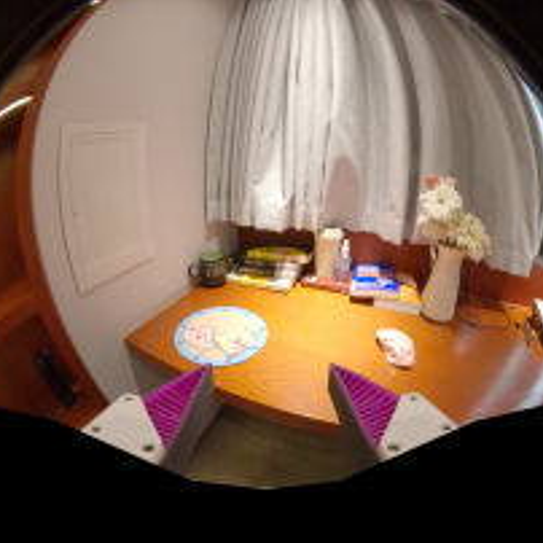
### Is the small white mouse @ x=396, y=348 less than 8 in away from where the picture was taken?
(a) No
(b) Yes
a

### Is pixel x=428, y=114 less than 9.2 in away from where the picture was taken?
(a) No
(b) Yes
a

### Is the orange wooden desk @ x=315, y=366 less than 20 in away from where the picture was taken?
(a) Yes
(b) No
a

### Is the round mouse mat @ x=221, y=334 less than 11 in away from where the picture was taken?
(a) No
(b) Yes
a

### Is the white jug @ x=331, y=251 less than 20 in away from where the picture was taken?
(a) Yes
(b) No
b

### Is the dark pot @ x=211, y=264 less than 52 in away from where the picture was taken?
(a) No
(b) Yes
b

